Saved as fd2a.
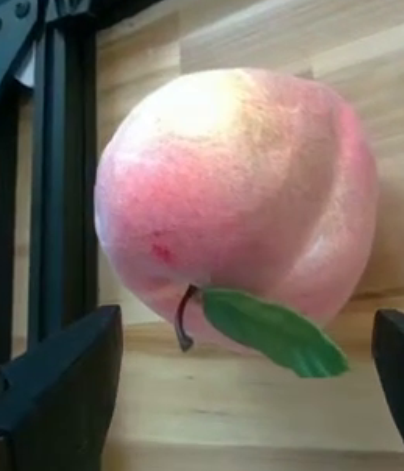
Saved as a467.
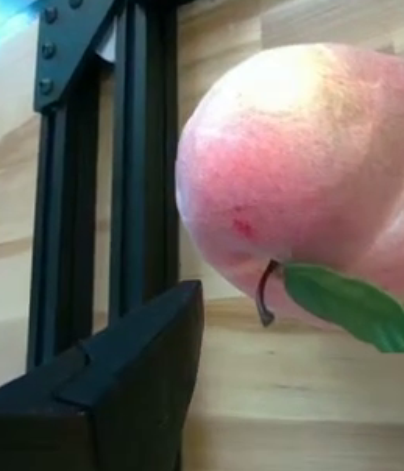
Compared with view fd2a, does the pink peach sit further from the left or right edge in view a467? left
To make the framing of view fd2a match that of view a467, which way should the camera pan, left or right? left
